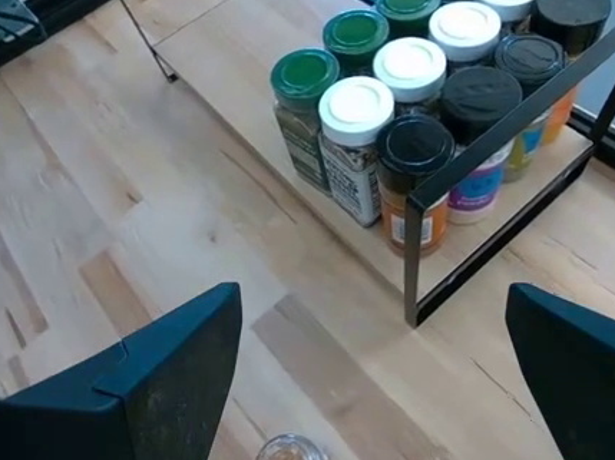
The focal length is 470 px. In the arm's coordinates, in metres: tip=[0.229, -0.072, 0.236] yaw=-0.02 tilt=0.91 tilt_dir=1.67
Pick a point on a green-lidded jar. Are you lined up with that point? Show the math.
Green-lidded jar: at (407, 0)
Going straight down, the gripper lands at: (401, 433)
Error right in the picture ≈ 0.026 m
Error up in the picture ≈ 0.253 m
Picture right, in the arm's axes = (cos(yaw), sin(yaw)) = (cos(-0.02), sin(-0.02)) = (1.000, -0.020)
Picture up, in the arm's axes = (-sin(yaw), cos(yaw)) = (0.020, 1.000)
Move = error right × picture right + error up × picture up = 0.026 × (1.000, -0.020) + 0.253 × (0.020, 1.000) = (0.031, 0.252) m
Target = tip + move = (0.229, -0.072) + (0.031, 0.252) = (0.260, 0.180) m
Distance to move = √(0.031² + 0.252²) = 0.254 m
Lined up (within 0.02 m)? 0.254 ≥ 0.02, so no
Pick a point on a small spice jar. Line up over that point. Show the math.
Small spice jar: at (407, 68)
Going straight down, the gripper lands at: (401, 433)
Error right in the picture ≈ 0.021 m
Error up in the picture ≈ 0.187 m
Picture right, in the arm's axes = (cos(yaw), sin(yaw)) = (cos(-0.02), sin(-0.02)) = (1.000, -0.020)
Picture up, in the arm's axes = (-sin(yaw), cos(yaw)) = (0.020, 1.000)
Move = error right × picture right + error up × picture up = 0.021 × (1.000, -0.020) + 0.187 × (0.020, 1.000) = (0.025, 0.187) m
Target = tip + move = (0.229, -0.072) + (0.025, 0.187) = (0.254, 0.115) m
Distance to move = √(0.025² + 0.187²) = 0.189 m
Lined up to begin with (within 0.02 m)? 0.189 ≥ 0.02, so no
